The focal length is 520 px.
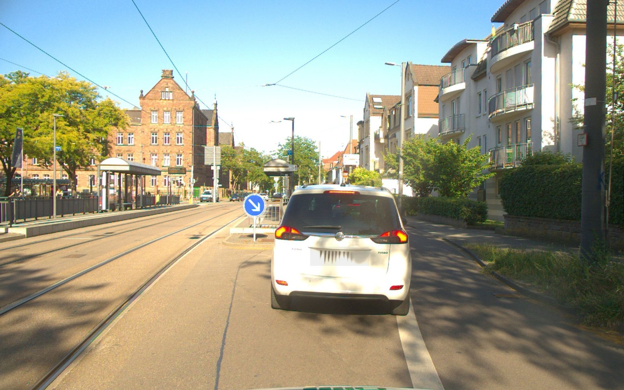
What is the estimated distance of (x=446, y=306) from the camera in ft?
24.5

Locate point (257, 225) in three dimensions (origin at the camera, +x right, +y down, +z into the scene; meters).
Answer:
(-2.15, 1.16, 18.98)

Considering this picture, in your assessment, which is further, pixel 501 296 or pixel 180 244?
pixel 180 244

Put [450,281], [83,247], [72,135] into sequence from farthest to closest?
[72,135]
[83,247]
[450,281]

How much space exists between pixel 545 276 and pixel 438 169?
2153 cm

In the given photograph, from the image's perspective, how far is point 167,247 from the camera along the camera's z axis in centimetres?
1451

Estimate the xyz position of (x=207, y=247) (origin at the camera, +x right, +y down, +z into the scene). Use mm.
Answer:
(-3026, 1477, 14512)

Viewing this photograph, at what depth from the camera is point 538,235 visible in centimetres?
1693

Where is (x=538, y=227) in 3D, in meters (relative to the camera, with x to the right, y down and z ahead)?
(7.14, 1.11, 16.97)

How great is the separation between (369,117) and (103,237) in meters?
52.6

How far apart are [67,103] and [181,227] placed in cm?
4242

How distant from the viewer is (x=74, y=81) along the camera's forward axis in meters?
55.9

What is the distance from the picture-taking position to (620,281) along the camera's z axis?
6.66 meters

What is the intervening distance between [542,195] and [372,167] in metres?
50.7

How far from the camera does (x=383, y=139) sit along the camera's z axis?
210ft

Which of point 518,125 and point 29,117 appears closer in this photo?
point 518,125

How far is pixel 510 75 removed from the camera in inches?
1122

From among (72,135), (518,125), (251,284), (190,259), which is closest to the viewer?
(251,284)

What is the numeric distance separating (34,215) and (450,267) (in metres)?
18.4

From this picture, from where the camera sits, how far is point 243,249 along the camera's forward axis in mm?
14518

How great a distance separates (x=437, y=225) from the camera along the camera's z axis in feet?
81.9

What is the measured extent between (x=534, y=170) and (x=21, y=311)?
15213mm

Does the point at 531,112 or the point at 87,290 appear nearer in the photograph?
the point at 87,290
